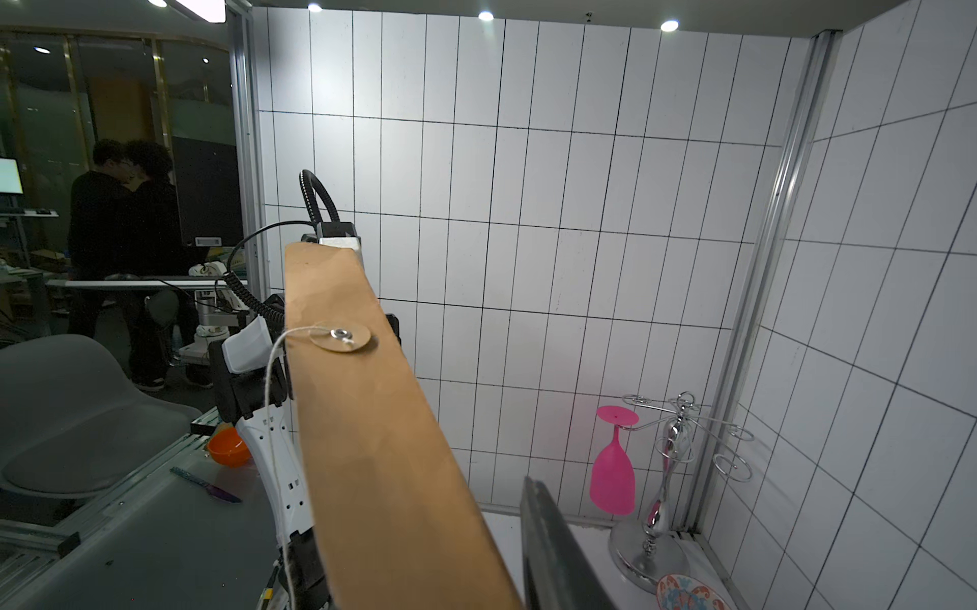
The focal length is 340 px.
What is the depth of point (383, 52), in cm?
63.2
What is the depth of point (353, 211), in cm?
70.3
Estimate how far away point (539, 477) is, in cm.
83.1
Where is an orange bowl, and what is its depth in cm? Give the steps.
Location: (229, 450)
Edges: (217, 432), (237, 466)
Size in pixels = sqrt((237 - 217)^2 + (466 - 432)^2) = 39 px
True size: about 9.6 cm
Depth = focal length * true size / size in pixels = 340 * 9.6 / 39 = 83.7 cm
